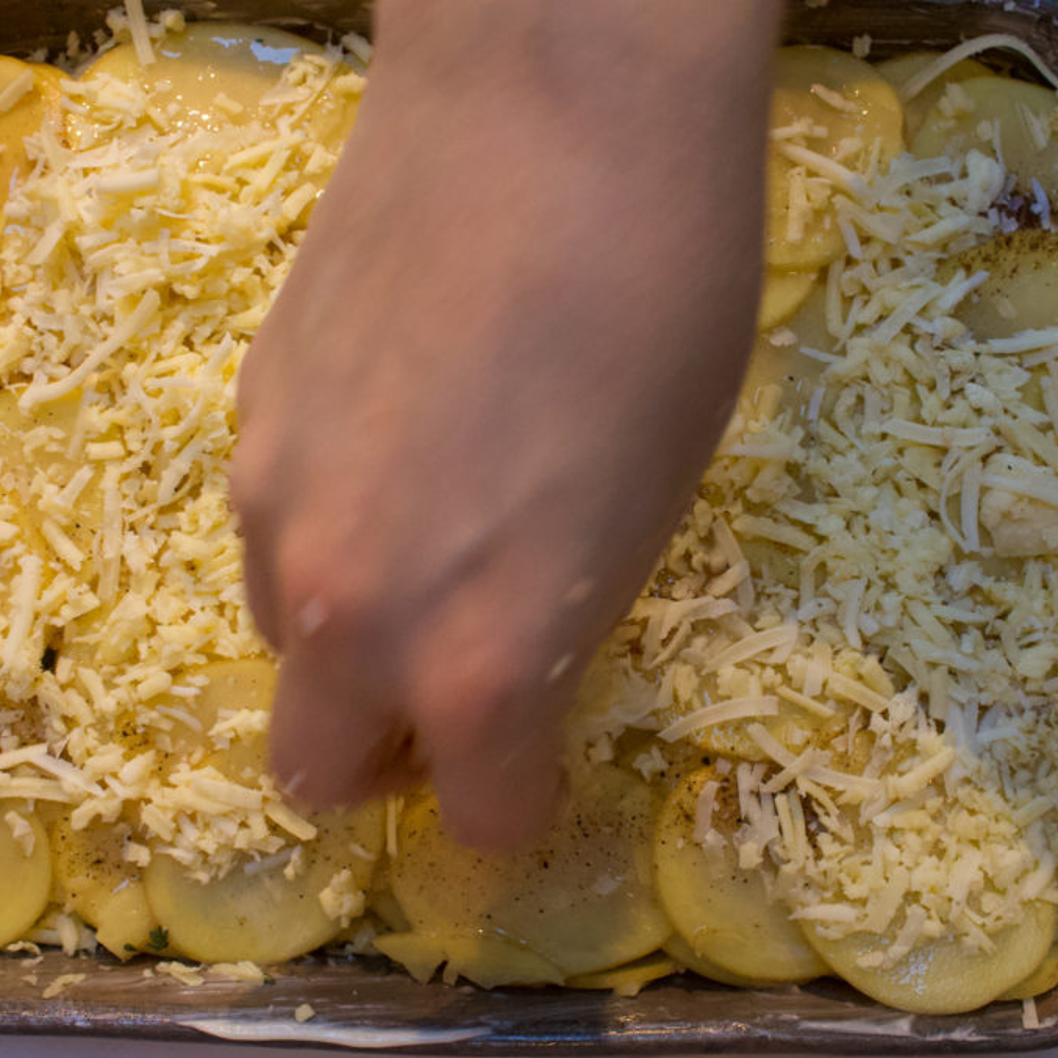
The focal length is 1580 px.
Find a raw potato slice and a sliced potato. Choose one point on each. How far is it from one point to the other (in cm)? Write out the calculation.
Raw potato slice: at (268, 890), depth ≈ 36.6 cm
Sliced potato: at (546, 880), depth ≈ 36.5 cm
Offset in the image plane ≈ 6.4 cm
Depth offset = 36.6 - 36.5 = 0.1 cm
Straight-line distance = √(offset in the image plane² + depth offset²) = √(6.4² + 0.1²) = 6.4 cm
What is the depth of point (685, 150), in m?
0.24
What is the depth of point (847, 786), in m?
0.36
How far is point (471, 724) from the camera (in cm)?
25.0
